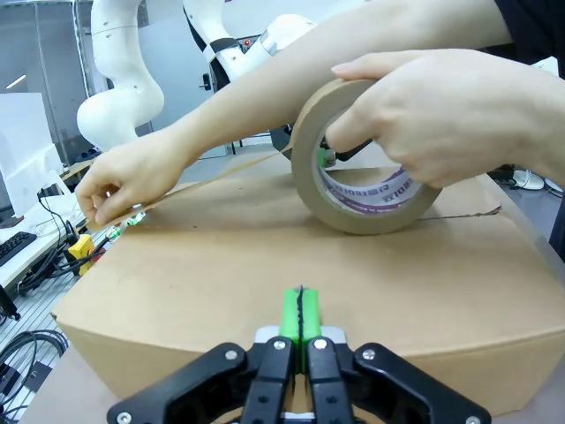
Input: what is distance of the surface at x=277, y=352 to the camera
Answer in inches.
Output: 3.9 inches.
Input: what is distance of the surface at x=263, y=252 to the camera
Answer in inches.
Output: 9.0 inches.
Input: what is distance of the surface at x=101, y=395 to the camera
Answer in inches.
Output: 9.1 inches.
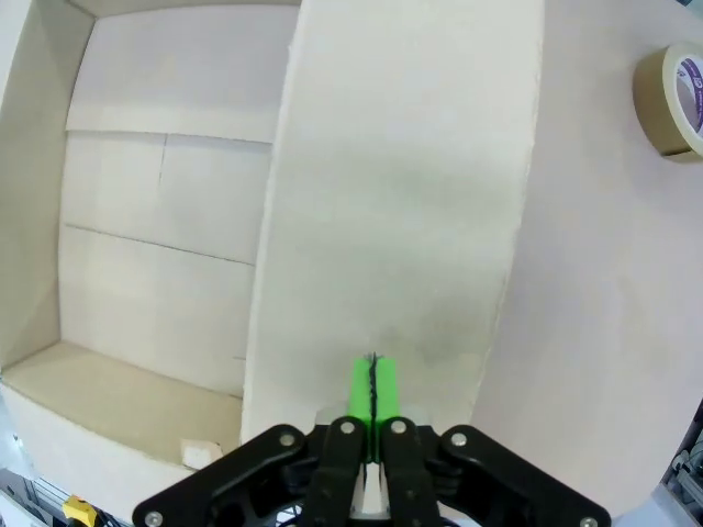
Input: what is distance of the surface at x=484, y=421 to the camera
Answer in inches.
Output: 12.7 inches.
Input: what is distance of the box at x=155, y=253 to the camera
Answer in inches.
Output: 12.3 inches.
Input: what is distance of the surface at x=370, y=135 to the camera
Answer in inches.
Output: 7.4 inches.
